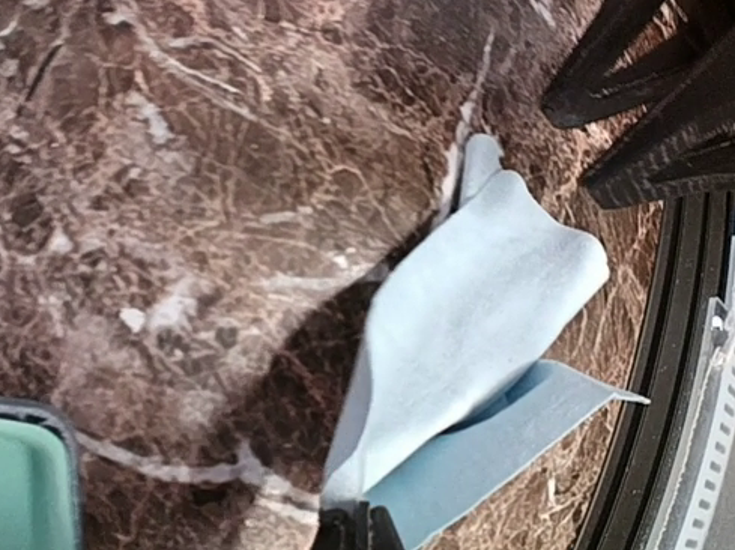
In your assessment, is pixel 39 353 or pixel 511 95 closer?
pixel 39 353

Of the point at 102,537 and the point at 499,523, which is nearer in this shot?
the point at 102,537

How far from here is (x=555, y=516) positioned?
0.551 feet

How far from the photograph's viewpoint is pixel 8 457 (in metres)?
0.090

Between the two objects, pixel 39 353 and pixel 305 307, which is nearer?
pixel 39 353

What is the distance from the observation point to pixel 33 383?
98 millimetres

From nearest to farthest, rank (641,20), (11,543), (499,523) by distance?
(11,543) → (641,20) → (499,523)

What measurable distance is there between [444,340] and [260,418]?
0.169ft

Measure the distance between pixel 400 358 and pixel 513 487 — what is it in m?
0.071

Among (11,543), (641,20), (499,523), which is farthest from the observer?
(499,523)

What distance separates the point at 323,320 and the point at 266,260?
2.1cm

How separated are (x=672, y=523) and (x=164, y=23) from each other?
0.951 ft

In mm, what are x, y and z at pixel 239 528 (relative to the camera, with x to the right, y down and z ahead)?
(-32, 64, 117)

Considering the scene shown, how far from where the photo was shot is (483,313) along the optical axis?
5.58 inches

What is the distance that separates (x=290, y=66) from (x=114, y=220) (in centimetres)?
6.3

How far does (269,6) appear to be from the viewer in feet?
0.432

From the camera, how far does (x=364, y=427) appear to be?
4.41 inches

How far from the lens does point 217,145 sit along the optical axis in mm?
122

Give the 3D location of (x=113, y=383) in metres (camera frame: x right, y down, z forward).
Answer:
(-0.058, 0.025, 0.107)

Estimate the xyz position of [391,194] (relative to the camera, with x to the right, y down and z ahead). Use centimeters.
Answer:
(0.7, -2.3, 14.5)

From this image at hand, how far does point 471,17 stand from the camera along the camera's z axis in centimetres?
16.8

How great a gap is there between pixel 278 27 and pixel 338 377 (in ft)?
0.322

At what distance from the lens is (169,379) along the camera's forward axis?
0.370 ft
